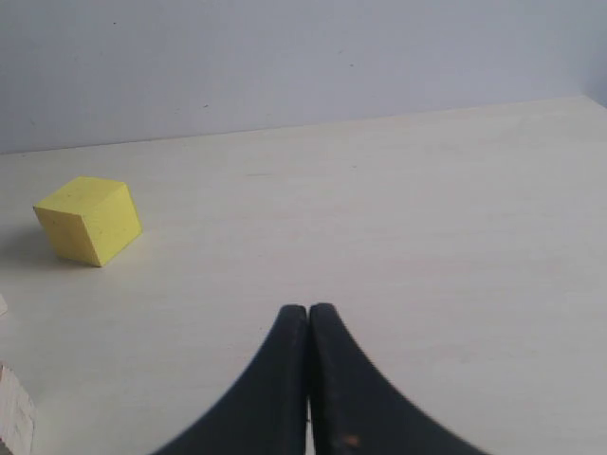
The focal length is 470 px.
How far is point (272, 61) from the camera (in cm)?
63.6
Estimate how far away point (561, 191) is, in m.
0.494
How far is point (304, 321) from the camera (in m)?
0.104
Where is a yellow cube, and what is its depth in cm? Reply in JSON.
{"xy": [89, 220], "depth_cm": 42.3}
